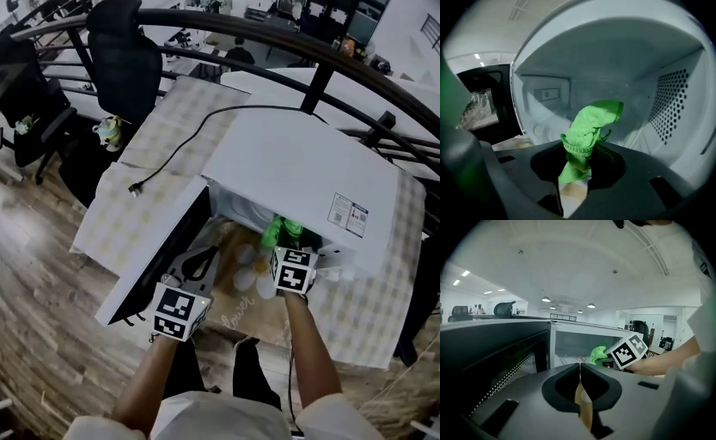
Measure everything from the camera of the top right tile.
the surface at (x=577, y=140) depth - 9.0 cm
